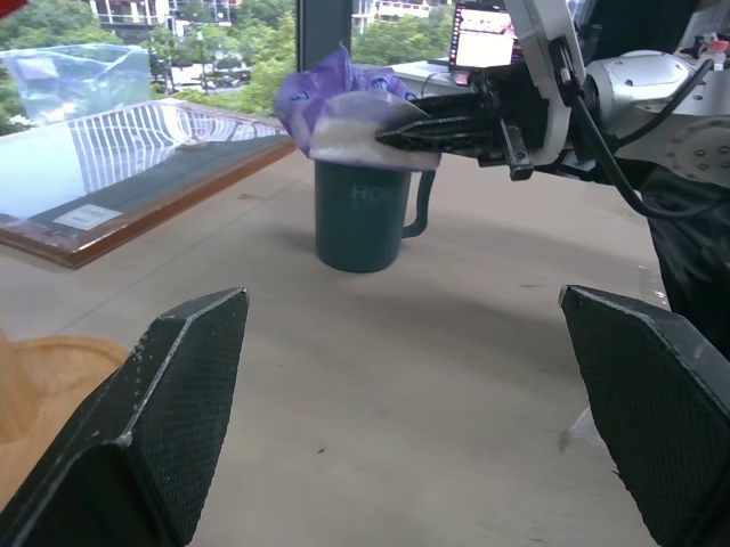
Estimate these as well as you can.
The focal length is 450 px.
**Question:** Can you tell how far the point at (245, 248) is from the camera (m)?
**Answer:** 0.391 meters

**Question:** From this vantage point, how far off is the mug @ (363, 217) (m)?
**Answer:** 0.335 meters

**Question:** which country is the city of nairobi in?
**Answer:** nairobi is in kenya.

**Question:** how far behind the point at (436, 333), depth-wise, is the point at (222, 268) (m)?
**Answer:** 0.054 meters

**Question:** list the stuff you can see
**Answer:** there's a dark green mug, crumpled purple and white material, a robot arm, a framed panel, clear plastic, a round wooden-looking item, a lit screen, and black gripper jaws.

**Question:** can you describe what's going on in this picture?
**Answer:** a robot arm with a dark gripper is at a dark green mug on a table, with crumpled purple and white material at the mug's rim. a framed panel lies on the table to the left, and big windows behind look out on trees and buildings. the black jaws of the camera's own gripper show at the bottom corners.

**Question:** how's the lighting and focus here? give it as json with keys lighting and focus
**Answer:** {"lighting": "daylight from the windows, bright outside", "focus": "a bit soft overall"}

